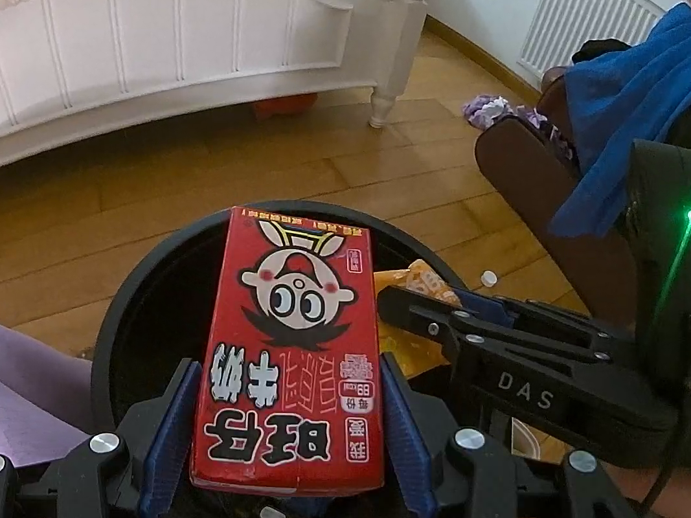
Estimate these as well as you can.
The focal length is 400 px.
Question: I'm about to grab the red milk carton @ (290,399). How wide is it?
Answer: 49 mm

